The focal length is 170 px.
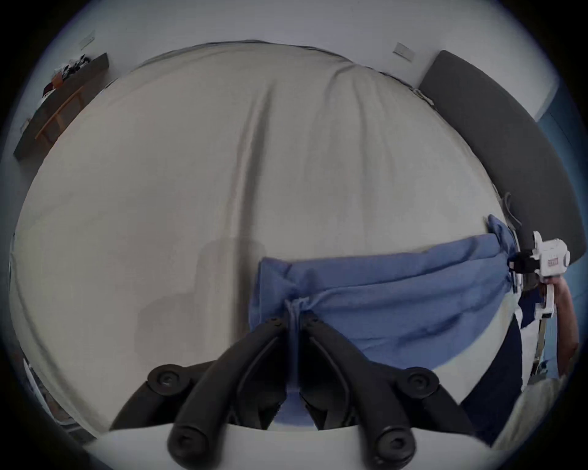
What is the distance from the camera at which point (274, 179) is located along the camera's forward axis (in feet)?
0.508

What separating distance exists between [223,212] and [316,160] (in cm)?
11.1

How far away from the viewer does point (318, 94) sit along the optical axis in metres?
0.262

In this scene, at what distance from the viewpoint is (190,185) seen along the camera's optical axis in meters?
0.136

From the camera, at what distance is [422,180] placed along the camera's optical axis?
0.216 m

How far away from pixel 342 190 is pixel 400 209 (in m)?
0.075

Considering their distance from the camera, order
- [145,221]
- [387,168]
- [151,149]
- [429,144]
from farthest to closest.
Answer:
[429,144], [387,168], [151,149], [145,221]

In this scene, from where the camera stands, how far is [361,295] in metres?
0.128

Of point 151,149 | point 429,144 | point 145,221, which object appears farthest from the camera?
point 429,144

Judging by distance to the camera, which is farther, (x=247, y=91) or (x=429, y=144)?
(x=429, y=144)

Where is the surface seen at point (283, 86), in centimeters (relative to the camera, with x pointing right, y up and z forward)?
(-2.1, 28.6, 25.3)

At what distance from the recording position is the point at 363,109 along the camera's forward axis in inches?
10.91

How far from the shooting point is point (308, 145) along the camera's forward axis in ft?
0.605

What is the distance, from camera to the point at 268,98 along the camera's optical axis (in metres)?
0.222

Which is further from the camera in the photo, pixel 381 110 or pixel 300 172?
pixel 381 110

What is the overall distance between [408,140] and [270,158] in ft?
0.987

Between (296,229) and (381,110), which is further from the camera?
(381,110)

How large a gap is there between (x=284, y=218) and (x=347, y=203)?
6.4 cm

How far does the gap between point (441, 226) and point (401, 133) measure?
0.718ft

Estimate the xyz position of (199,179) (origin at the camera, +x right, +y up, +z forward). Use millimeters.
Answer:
(-87, 52, 140)

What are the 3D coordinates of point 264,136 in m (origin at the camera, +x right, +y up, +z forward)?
(-0.034, 0.114, 0.177)

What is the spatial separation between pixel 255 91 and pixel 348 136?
0.598 feet

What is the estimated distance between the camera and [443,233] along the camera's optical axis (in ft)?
0.596
